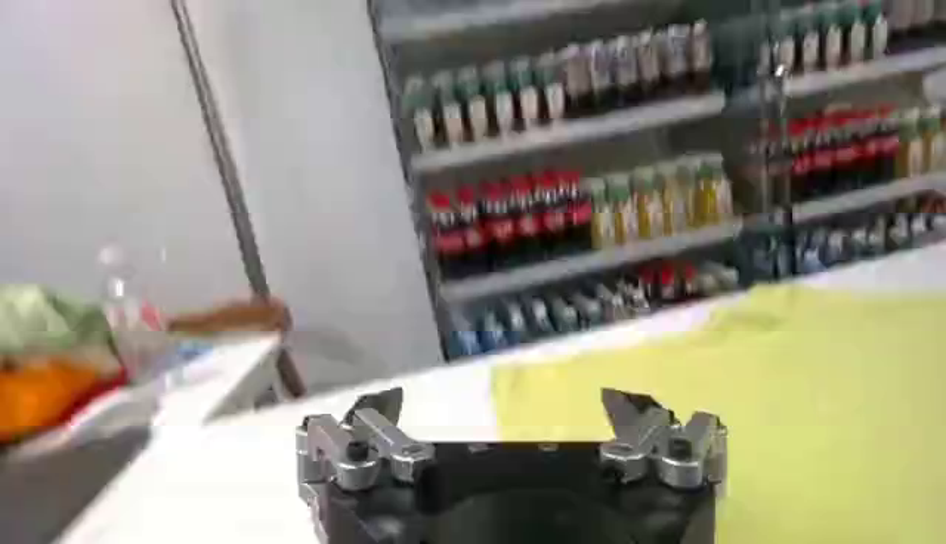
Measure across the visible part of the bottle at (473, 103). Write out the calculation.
Physical size ≈ 19.3 cm
Endpoints: (467, 67), (480, 139)
Size in the image = √((480 - 467)² + (139 - 67)²) = 73 px
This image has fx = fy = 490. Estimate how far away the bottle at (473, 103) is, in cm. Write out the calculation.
Distance = focal length · physical size / size in the image = 490 · 19.3 / 73 = 129.5 cm
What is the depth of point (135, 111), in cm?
167.3
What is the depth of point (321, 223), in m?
1.845
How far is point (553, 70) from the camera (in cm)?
127.7
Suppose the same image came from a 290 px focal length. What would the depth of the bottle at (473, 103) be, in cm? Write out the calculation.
Distance = focal length · physical size / size in the image = 290 · 19.3 / 73 = 76.7 cm
